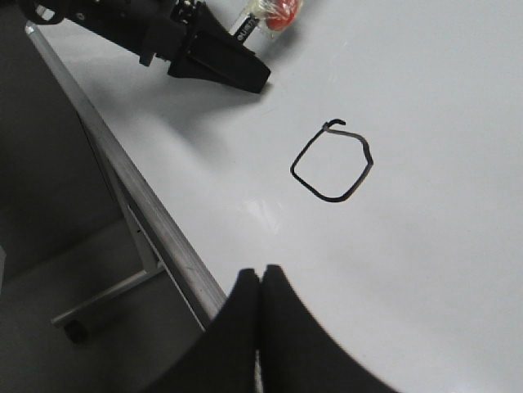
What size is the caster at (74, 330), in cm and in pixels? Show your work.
Real span: about 7.5 cm
Edge pixels: (69, 322), (83, 342)
Span in the image = sqrt((83 - 69)^2 + (342 - 322)^2) = 24 px
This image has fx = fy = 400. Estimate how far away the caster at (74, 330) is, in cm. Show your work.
Distance from the camera = focal length * real span / span in the image = 400 * 7.5 / 24 = 125.0 cm
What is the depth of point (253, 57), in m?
0.312
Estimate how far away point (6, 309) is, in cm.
129.5
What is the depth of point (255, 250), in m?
0.302
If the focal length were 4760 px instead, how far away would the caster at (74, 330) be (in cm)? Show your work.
Distance from the camera = focal length * real span / span in the image = 4760 * 7.5 / 24 = 1487.5 cm
